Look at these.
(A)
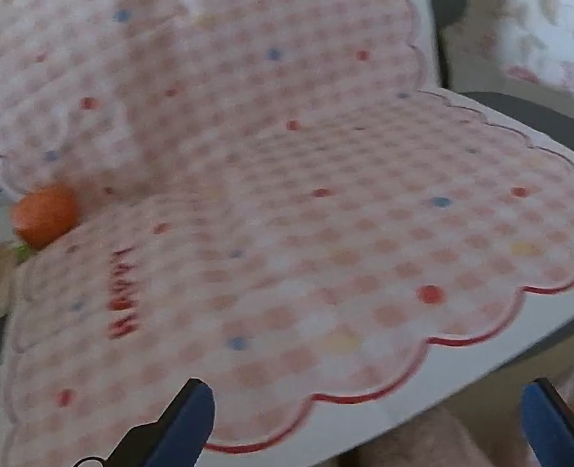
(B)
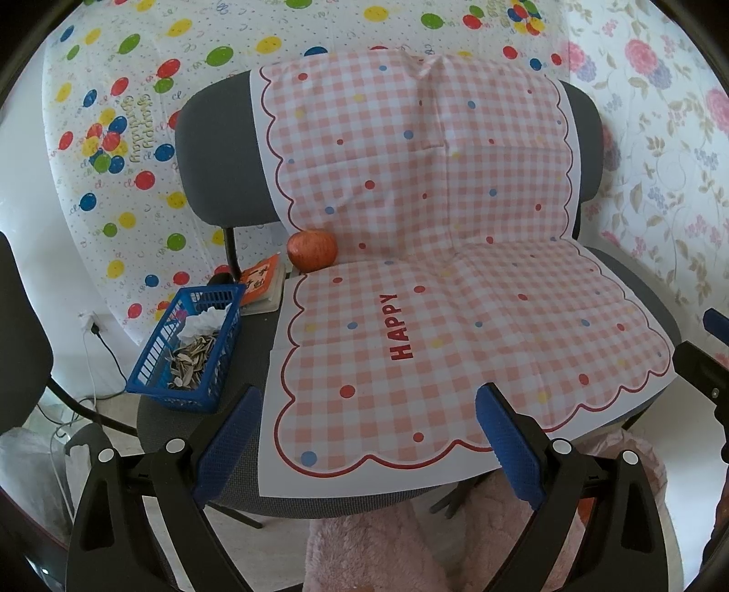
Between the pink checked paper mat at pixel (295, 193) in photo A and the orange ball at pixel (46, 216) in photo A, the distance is 288 mm.
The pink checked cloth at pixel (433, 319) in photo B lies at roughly 321 mm from the camera.
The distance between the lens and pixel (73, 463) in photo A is 204 mm.
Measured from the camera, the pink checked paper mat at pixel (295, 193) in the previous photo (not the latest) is 362 mm away.
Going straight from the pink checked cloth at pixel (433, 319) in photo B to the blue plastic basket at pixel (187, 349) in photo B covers 295 mm.
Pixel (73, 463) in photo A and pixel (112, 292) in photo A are 144 mm apart.
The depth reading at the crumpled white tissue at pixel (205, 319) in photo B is 315 mm.
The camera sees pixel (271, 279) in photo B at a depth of 384 mm.
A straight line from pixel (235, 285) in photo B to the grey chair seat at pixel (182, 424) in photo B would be 185 mm long.
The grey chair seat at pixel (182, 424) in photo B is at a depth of 244 mm.
